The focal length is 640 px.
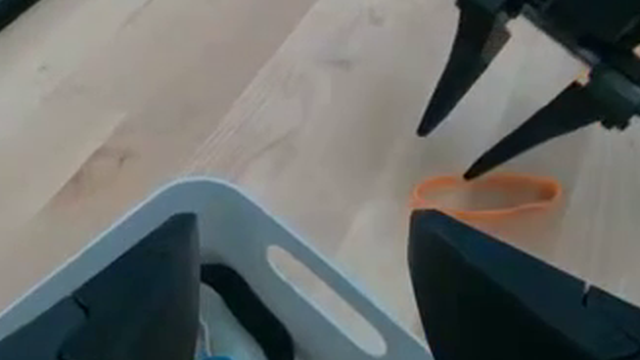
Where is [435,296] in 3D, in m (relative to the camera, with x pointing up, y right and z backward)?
(-0.017, 0.017, -0.099)

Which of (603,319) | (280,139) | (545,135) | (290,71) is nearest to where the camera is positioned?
(603,319)

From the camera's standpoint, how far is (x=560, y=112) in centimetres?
30.5

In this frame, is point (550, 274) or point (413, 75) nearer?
point (550, 274)

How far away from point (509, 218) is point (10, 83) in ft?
0.953

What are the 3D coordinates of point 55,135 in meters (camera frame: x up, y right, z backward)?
(0.024, -0.147, -0.336)

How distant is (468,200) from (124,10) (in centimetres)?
24.4

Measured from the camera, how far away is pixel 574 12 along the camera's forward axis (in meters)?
0.279

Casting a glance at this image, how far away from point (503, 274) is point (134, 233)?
0.178 metres

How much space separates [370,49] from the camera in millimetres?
405

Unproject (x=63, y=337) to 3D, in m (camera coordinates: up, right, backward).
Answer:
(-0.016, -0.026, -0.063)

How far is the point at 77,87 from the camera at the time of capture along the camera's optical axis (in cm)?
35.8

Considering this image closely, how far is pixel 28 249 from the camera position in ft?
0.978

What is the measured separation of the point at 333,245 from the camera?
0.323 m

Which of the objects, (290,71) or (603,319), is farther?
(290,71)

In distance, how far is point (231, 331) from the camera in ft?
0.949

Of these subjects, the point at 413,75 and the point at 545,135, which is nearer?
the point at 545,135

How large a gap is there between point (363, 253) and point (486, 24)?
0.411 feet

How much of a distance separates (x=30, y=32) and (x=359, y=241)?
242 mm

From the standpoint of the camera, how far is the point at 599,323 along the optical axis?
0.232 ft

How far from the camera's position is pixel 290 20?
0.412 m

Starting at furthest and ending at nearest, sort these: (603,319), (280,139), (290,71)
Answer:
1. (290,71)
2. (280,139)
3. (603,319)

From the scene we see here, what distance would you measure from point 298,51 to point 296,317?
0.615ft
